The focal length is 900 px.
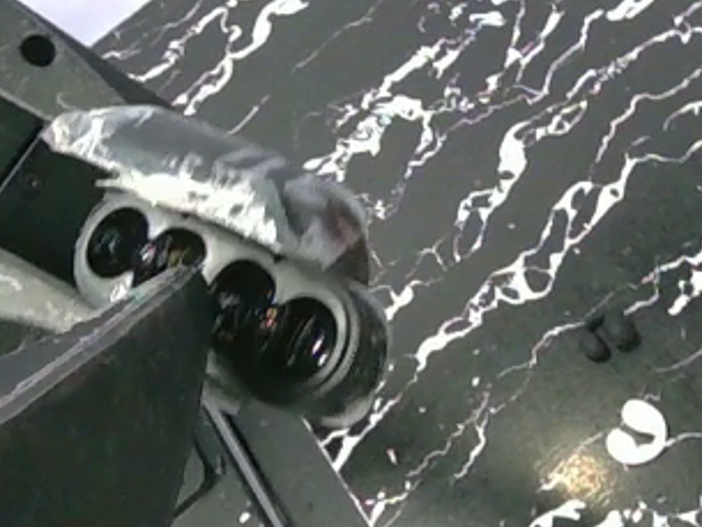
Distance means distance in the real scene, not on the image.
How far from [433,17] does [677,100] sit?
0.172 metres

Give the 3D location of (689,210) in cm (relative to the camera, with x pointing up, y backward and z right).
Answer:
(2.6, -43.8, 17.1)

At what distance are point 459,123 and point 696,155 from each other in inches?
5.46

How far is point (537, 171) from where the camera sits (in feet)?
1.588

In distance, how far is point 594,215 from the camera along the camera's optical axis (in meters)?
0.459

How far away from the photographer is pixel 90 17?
28.10 inches

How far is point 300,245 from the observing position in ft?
0.469

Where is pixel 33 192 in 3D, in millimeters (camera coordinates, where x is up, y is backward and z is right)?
(18, -230, -77)

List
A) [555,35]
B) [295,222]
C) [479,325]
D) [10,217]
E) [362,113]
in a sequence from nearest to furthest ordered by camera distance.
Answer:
[295,222], [10,217], [479,325], [555,35], [362,113]

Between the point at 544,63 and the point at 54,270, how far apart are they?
1.158 ft

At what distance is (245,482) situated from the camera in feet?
1.587

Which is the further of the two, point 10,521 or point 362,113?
point 362,113

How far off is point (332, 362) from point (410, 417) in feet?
1.028

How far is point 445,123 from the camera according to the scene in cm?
52.3

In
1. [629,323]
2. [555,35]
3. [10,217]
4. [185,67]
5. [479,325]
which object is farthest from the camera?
[185,67]

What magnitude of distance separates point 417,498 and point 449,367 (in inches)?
2.55

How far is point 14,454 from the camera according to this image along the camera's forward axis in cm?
9.4

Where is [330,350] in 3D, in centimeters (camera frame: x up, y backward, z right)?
(-1.4, -15.2, -0.3)

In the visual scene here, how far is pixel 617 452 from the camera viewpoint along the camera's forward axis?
0.403 metres

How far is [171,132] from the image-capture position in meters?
0.157

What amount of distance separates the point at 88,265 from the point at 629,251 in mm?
324

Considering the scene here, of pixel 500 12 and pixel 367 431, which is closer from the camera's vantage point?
pixel 367 431

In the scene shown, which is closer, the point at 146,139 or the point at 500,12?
the point at 146,139
